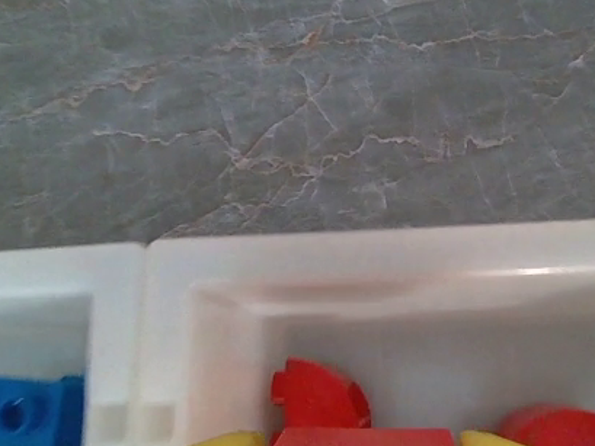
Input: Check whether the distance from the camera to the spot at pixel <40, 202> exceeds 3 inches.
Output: Yes
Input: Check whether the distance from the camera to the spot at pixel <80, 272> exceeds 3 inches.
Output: Yes
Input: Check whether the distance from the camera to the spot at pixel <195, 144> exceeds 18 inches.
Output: No
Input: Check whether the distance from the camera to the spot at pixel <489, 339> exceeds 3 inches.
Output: Yes
